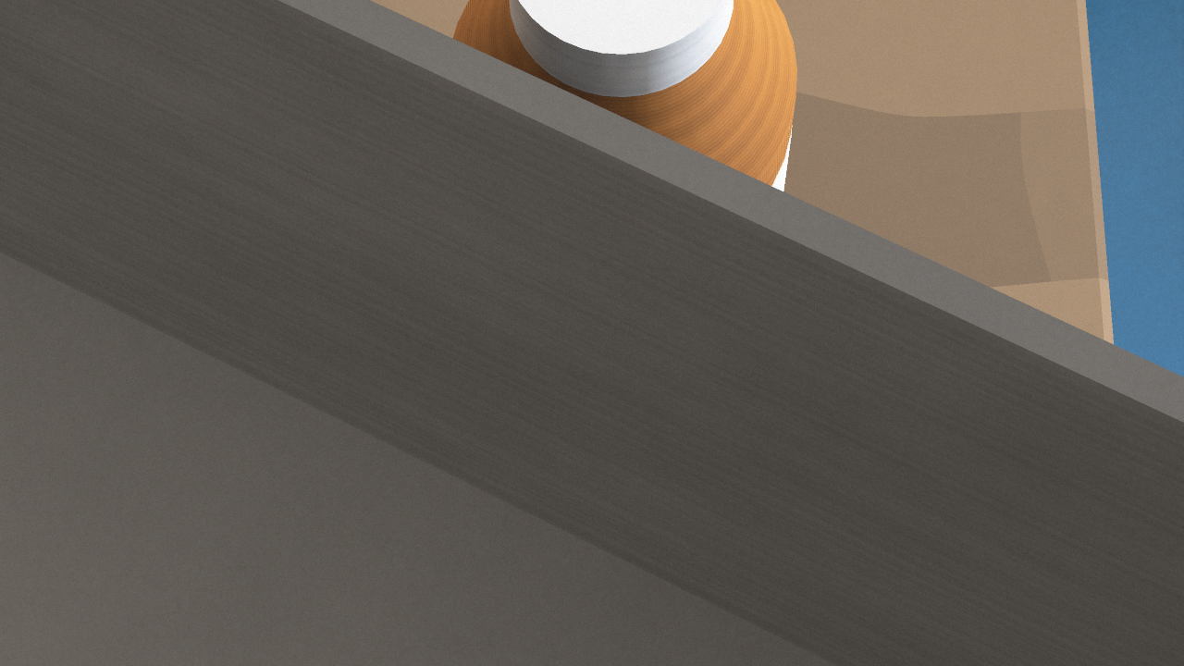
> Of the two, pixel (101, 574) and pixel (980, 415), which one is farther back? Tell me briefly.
Of the two, pixel (101, 574) and pixel (980, 415), the farther is pixel (101, 574).
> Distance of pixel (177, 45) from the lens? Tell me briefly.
The camera is separated from pixel (177, 45) by 31.6 cm.
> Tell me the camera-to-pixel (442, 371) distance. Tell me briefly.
Pixel (442, 371) sits 38.8 cm from the camera.
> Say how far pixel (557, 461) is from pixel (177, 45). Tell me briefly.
The Euclidean distance from pixel (557, 461) to pixel (177, 45) measures 11.0 cm.
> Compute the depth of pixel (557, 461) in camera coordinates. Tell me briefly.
In this image, the depth of pixel (557, 461) is roughly 40.2 cm.
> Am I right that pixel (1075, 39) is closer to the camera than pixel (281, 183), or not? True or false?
false
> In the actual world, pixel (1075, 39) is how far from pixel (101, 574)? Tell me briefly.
The vector from pixel (1075, 39) to pixel (101, 574) has a length of 19.3 cm.
